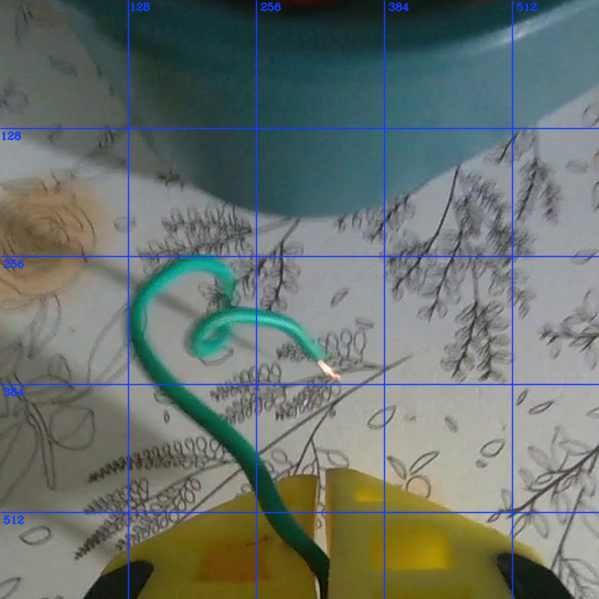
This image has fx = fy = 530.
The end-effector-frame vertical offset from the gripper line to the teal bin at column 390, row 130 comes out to 6 centimeters up.
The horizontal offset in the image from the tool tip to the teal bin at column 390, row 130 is 1 centimeter right.
